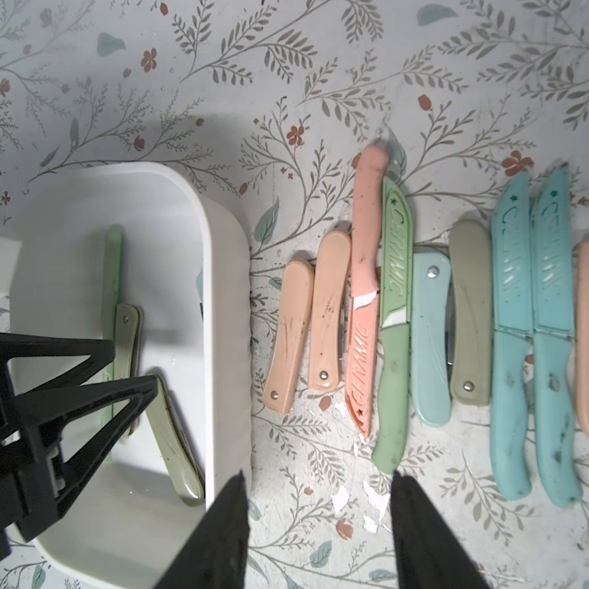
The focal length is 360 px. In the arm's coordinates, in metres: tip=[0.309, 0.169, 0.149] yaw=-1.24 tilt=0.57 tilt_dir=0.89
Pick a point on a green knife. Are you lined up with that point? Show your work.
Green knife: at (395, 276)
Where the gripper would land: (396, 383)
Offset right in the picture ≈ -0.001 m
Offset up in the picture ≈ 0.061 m
Picture right, in the arm's axes = (cos(yaw), sin(yaw)) = (cos(-1.24), sin(-1.24)) = (0.325, -0.946)
Picture up, in the arm's axes = (-sin(yaw), cos(yaw)) = (0.946, 0.325)
Move = offset right * picture right + offset up * picture up = -0.001 * (0.325, -0.946) + 0.061 * (0.946, 0.325) = (0.057, 0.021) m
Goal = tip + move = (0.309, 0.169) + (0.057, 0.021) = (0.366, 0.190) m
Distance to move = sqrt(0.057^2 + 0.021^2) = 0.061 m
Lined up (within 0.02 m)? 0.061 >= 0.02, so no
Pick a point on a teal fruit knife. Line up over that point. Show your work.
Teal fruit knife: at (509, 223)
Where the gripper would land: (396, 383)
Offset right in the picture ≈ 0.062 m
Offset up in the picture ≈ 0.089 m
Picture right, in the arm's axes = (cos(yaw), sin(yaw)) = (cos(-1.24), sin(-1.24)) = (0.325, -0.946)
Picture up, in the arm's axes = (-sin(yaw), cos(yaw)) = (0.946, 0.325)
Move = offset right * picture right + offset up * picture up = 0.062 * (0.325, -0.946) + 0.089 * (0.946, 0.325) = (0.104, -0.030) m
Goal = tip + move = (0.309, 0.169) + (0.104, -0.030) = (0.413, 0.139) m
Distance to move = sqrt(0.104^2 + (-0.030)^2) = 0.108 m
Already lined up (within 0.02 m)? 0.108 >= 0.02, so no
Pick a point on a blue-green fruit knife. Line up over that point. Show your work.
Blue-green fruit knife: at (552, 232)
Where the gripper would land: (396, 383)
Offset right in the picture ≈ 0.082 m
Offset up in the picture ≈ 0.083 m
Picture right, in the arm's axes = (cos(yaw), sin(yaw)) = (cos(-1.24), sin(-1.24)) = (0.325, -0.946)
Picture up, in the arm's axes = (-sin(yaw), cos(yaw)) = (0.946, 0.325)
Move = offset right * picture right + offset up * picture up = 0.082 * (0.325, -0.946) + 0.083 * (0.946, 0.325) = (0.105, -0.051) m
Goal = tip + move = (0.309, 0.169) + (0.105, -0.051) = (0.414, 0.118) m
Distance to move = sqrt(0.105^2 + (-0.051)^2) = 0.117 m
Already lined up (within 0.02 m)? 0.117 >= 0.02, so no
